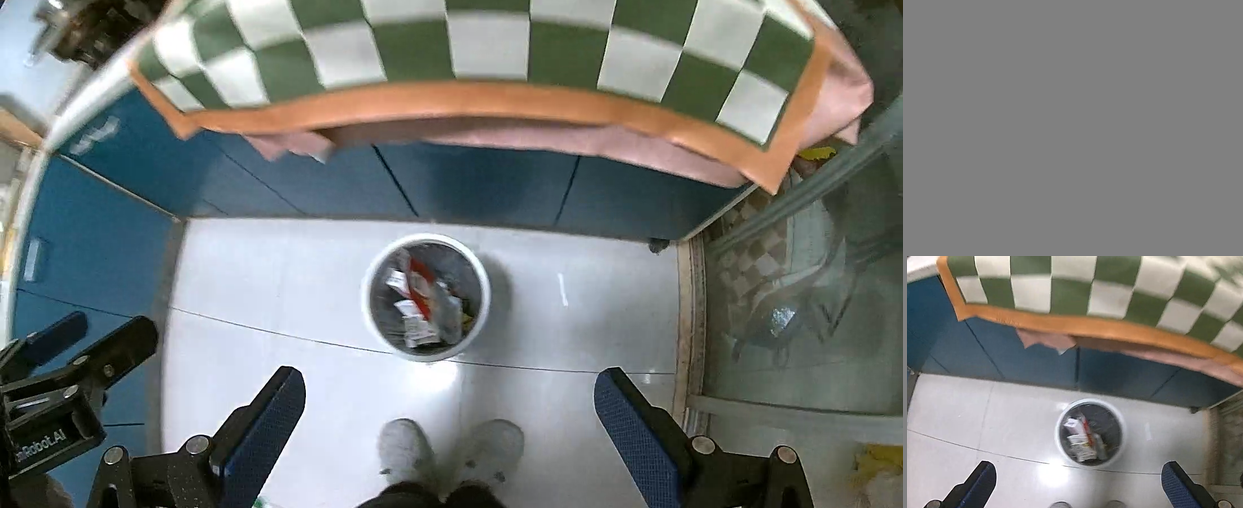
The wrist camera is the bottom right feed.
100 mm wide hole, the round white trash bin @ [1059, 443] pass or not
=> no
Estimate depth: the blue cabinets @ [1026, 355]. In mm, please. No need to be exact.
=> Around 610 mm.
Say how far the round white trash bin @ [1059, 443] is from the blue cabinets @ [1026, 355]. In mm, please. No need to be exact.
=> roughly 308 mm
